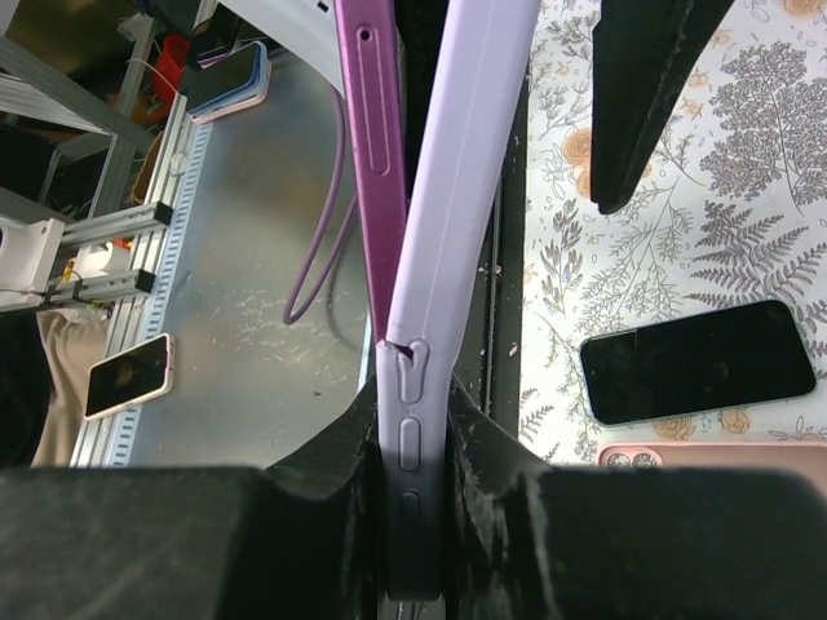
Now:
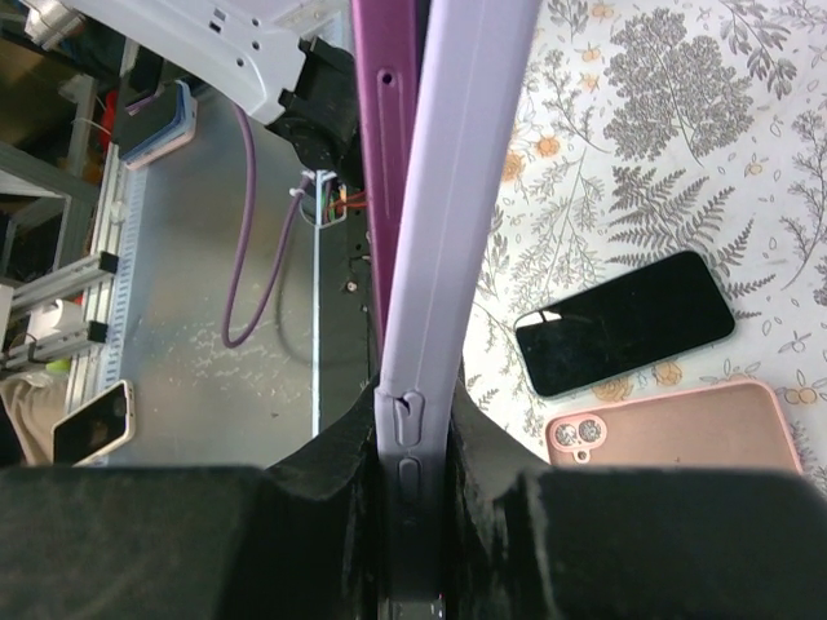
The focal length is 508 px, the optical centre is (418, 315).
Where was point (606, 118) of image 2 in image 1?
[705, 149]
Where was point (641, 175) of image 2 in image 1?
[735, 213]
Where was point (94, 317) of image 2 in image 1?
[142, 265]
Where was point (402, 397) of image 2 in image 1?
moved
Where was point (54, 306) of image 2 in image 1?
[103, 248]
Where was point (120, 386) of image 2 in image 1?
[162, 339]
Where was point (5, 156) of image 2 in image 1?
[58, 86]
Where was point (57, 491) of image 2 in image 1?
on the gripper
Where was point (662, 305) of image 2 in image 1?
[739, 351]
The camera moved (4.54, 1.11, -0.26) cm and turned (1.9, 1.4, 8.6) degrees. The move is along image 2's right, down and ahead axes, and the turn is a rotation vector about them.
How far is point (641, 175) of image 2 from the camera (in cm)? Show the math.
Same point in image 1: (735, 213)
Lens distortion: small
Without the rotation = (735, 213) rotated by (-1.9, -1.4, -8.6) degrees = (699, 187)
Parallax in x = 699 - 641 = 58 px
Pixels from centre = 699 - 418 = 281 px
Depth = (focal length × move right - pixels from centre × move ahead) / parallax = (508 × 4.54 - 281 × (-0.26)) / 58 = (2306.32 - (-73.06)) / 58 = 2379.38 / 58 = 41.0 cm
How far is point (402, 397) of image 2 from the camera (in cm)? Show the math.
Same point in image 1: it moved, so can't triangulate
Estimated depth ≈ 8.5 cm
